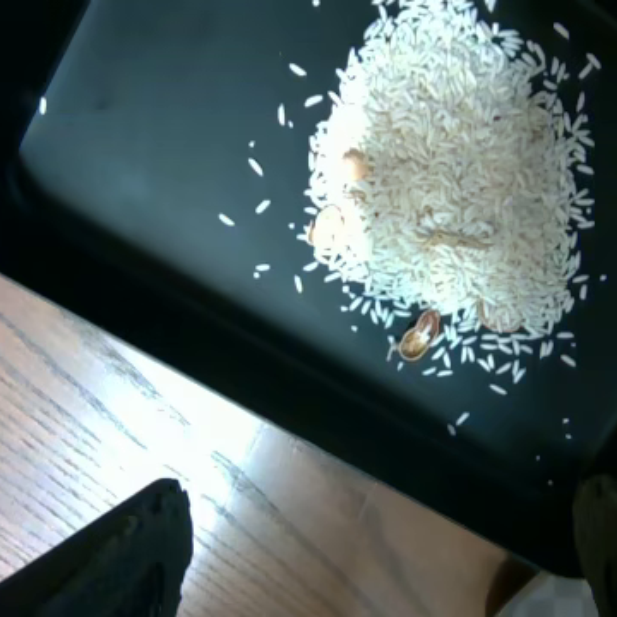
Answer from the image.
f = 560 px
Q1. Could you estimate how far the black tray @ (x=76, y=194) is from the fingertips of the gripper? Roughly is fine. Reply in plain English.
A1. Measured from the fingertips, the black tray @ (x=76, y=194) is 17 centimeters away.

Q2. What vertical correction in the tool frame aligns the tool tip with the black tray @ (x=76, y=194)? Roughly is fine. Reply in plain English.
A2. For the arm to point straight at the black tray @ (x=76, y=194), its up/down shift in the gripper frame is 2 centimeters up.

